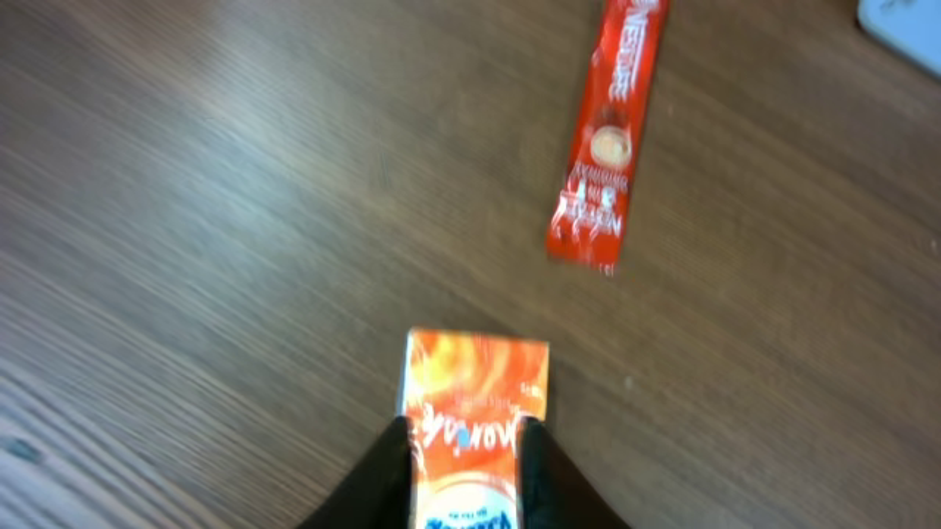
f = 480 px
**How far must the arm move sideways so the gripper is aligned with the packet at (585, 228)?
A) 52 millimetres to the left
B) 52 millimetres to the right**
B

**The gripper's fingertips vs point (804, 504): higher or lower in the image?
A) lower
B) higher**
B

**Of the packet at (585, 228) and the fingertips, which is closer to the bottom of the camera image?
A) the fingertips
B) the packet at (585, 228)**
A

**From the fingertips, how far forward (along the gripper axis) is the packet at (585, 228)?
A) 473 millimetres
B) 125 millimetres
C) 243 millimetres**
B

